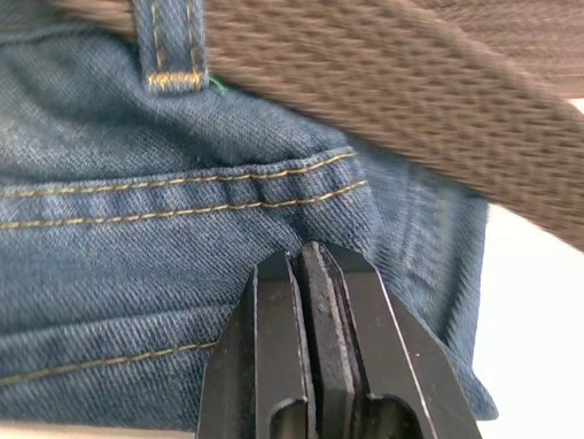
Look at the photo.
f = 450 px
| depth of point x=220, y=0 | 9 centimeters |
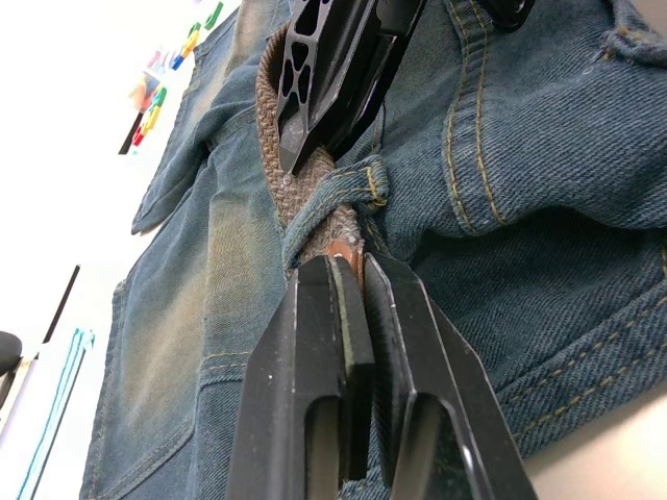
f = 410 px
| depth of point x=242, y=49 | 39 centimeters |
